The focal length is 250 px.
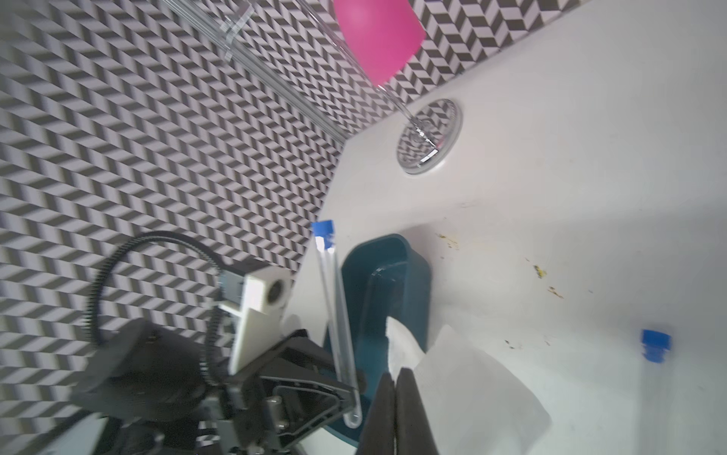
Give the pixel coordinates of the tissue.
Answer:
[471, 386]

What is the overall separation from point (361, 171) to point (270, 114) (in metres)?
0.313

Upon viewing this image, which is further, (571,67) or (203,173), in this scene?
(203,173)

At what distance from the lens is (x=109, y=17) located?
509 mm

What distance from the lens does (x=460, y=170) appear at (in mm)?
398

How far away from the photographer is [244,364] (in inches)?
8.22

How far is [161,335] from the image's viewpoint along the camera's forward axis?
8.63 inches

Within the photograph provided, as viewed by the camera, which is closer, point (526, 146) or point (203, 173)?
point (526, 146)

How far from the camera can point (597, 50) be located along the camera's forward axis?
1.013 ft

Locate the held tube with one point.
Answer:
[334,315]

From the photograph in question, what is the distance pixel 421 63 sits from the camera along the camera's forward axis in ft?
1.752

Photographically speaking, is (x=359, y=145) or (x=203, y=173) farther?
(x=359, y=145)

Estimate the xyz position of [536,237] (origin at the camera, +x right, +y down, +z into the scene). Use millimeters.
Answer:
(171, 0, 280)

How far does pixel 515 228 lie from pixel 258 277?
0.276m

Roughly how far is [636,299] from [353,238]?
43.7 centimetres

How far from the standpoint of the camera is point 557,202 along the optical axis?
10.88 inches

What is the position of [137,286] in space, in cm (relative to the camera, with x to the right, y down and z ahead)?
(-50.6, 9.4, 52.7)

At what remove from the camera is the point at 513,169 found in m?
0.331

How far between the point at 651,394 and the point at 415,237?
0.289m
